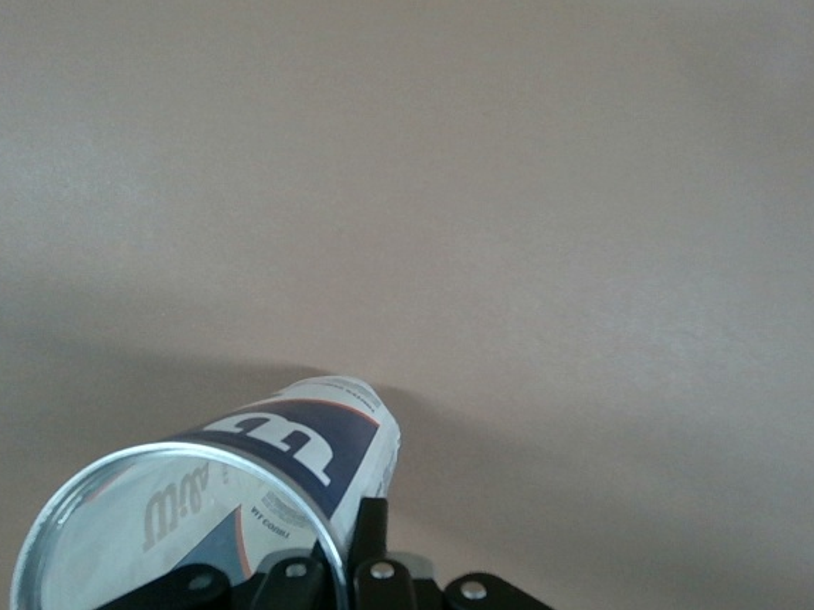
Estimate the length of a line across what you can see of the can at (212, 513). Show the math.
Actual span ≈ 7.6 cm
Edge pixels: (52, 498), (353, 527)
Span in the image = √((353 - 52)² + (527 - 498)²) = 302 px
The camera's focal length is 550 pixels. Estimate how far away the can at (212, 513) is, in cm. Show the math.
Distance = focal length · actual span / span in the image = 550 · 7.6 / 302 = 13.8 cm
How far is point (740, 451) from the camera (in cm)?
36.7
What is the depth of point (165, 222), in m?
0.342
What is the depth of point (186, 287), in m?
0.345
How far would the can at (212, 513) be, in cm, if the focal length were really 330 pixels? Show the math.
Distance = focal length · actual span / span in the image = 330 · 7.6 / 302 = 8.3 cm
